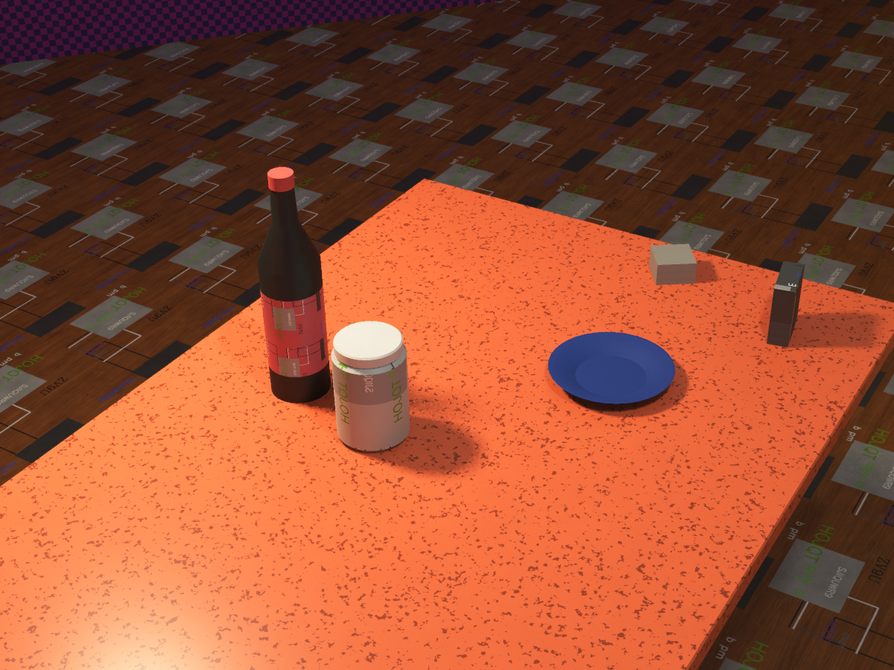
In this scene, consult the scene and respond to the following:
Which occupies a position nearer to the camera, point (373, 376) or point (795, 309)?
point (373, 376)

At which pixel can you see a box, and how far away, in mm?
[785, 304], 1724 mm

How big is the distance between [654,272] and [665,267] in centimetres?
2.6

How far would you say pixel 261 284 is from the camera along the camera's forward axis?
1603 millimetres

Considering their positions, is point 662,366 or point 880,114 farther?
point 880,114

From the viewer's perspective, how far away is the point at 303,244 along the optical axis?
1.577 m

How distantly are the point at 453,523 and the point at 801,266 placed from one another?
0.617 meters

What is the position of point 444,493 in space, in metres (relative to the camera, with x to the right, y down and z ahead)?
(-0.003, 0.181, 1.523)

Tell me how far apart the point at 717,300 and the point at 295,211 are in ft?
2.082

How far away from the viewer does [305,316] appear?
5.279ft

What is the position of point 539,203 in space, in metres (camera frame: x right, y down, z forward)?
(0.256, -0.366, 3.727)

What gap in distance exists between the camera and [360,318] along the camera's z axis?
1.836m

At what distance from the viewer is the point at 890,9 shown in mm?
4961

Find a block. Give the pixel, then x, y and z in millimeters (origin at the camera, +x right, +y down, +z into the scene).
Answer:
[673,264], at (317, -99, 1879)

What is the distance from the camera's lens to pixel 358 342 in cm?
154.3

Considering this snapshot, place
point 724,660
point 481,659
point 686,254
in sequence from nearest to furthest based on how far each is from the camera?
point 481,659 < point 686,254 < point 724,660

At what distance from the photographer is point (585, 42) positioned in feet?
15.547

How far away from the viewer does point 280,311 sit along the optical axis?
5.256 feet

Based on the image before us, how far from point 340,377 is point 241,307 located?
70.99 inches
